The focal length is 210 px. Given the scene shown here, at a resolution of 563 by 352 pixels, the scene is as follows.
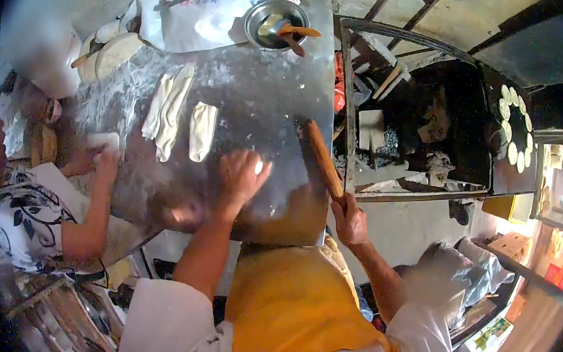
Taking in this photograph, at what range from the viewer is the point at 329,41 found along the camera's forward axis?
1.638ft

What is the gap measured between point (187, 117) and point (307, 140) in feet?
1.111

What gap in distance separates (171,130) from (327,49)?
49.3cm

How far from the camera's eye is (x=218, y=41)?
1.610ft

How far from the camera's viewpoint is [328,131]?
51.4cm

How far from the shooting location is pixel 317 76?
50.4cm

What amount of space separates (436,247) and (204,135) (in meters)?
1.638

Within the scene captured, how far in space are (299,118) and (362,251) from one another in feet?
1.170

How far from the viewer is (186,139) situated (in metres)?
0.526

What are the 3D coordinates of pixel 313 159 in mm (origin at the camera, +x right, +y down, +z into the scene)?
(82, -41, 521)

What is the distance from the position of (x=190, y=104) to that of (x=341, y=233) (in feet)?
1.698

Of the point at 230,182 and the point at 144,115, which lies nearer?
the point at 230,182

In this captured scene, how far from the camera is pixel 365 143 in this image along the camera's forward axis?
1.080 meters

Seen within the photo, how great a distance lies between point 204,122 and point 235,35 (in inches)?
10.82

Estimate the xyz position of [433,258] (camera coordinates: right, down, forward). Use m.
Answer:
(1.132, 0.633, 1.157)

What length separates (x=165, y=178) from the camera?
0.536 m

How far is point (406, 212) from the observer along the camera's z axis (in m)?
1.257

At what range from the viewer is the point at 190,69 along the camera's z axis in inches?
19.80

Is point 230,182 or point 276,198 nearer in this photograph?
point 230,182

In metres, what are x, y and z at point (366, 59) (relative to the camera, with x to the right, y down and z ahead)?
(0.472, -0.646, 0.956)
